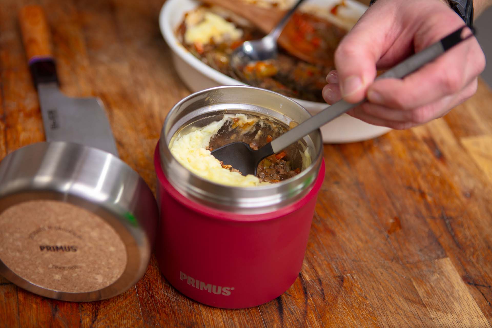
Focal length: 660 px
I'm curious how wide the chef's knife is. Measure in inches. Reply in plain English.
Around 1.9 in across.
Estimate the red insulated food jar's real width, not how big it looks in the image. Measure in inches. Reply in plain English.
It's about 3.7 in across.
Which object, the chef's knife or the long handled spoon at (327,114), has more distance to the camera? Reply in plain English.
Probably the chef's knife.
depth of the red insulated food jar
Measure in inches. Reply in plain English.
Approximately 14.8 in.
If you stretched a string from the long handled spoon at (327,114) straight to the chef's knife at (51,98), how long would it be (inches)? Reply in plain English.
About 11.1 in.
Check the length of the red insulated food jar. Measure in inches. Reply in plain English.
close to 5.3 in
